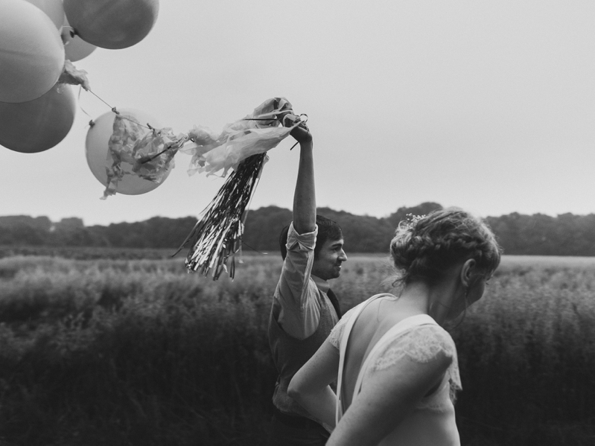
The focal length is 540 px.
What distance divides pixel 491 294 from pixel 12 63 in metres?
4.18

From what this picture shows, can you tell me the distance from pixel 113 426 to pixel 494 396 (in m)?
3.10

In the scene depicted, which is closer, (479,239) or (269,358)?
(479,239)

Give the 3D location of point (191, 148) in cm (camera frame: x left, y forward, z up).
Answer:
(33, 167, 23)

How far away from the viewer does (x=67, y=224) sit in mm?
6759

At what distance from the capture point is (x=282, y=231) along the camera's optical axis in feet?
7.87

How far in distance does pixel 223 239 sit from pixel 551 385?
3.61 metres

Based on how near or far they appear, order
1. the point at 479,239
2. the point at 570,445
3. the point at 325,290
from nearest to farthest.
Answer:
the point at 479,239, the point at 325,290, the point at 570,445

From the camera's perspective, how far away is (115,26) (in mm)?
1981

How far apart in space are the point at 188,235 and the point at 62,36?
3.25 ft

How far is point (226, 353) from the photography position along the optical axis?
4551mm

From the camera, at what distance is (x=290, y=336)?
213cm

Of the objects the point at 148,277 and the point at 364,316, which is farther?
the point at 148,277

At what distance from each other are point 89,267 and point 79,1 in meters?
4.88

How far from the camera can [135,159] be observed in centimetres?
181

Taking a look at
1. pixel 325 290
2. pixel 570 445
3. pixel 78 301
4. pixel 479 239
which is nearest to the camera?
pixel 479 239

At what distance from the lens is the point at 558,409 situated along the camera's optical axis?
4270 millimetres

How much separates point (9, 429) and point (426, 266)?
4378 millimetres

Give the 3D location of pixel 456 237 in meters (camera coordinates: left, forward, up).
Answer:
(-0.38, 1.27, -0.03)

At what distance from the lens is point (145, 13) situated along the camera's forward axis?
2.02 meters

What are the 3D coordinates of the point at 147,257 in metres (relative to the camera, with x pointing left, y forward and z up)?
(1.83, 6.50, -0.42)

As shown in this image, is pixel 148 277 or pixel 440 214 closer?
pixel 440 214

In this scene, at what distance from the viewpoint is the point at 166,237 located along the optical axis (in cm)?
564
